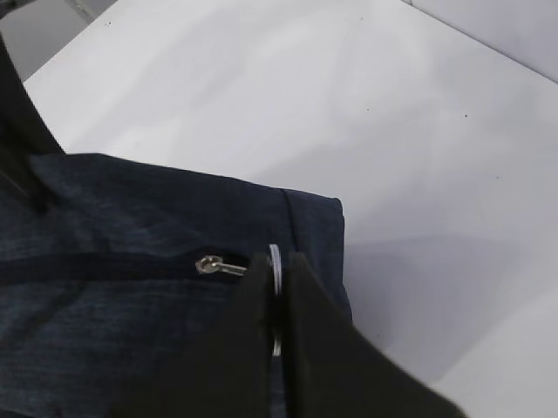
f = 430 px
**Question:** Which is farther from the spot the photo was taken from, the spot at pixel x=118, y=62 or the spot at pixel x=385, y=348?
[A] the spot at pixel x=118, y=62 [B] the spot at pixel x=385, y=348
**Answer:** [A]

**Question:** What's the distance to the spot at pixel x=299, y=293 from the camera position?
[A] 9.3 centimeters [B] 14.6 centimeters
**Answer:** [A]

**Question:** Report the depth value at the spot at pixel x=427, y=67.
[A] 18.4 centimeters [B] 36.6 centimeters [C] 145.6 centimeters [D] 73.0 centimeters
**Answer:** [B]

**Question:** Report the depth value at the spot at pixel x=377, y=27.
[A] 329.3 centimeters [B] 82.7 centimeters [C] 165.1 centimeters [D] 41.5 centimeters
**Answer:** [D]

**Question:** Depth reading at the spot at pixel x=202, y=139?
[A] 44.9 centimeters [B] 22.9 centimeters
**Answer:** [A]

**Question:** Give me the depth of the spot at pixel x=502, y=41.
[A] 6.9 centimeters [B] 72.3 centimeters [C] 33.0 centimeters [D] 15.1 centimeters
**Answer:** [C]

